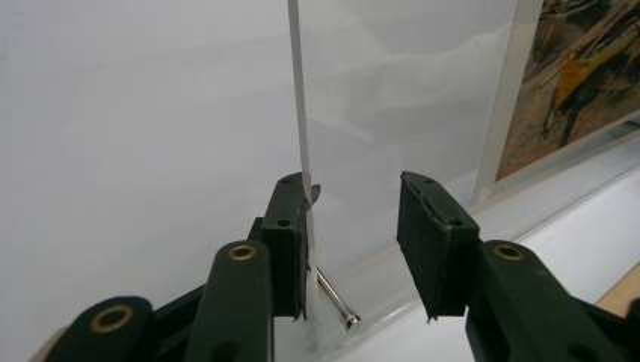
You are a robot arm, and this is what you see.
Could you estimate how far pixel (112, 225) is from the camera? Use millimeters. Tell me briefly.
Roughly 167 mm from the viewpoint.
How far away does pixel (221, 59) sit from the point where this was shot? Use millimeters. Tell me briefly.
Around 274 mm.
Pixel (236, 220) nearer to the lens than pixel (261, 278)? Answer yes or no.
no
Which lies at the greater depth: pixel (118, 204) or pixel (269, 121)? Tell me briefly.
Pixel (269, 121) is deeper.
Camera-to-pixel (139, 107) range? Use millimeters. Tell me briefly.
About 225 mm.
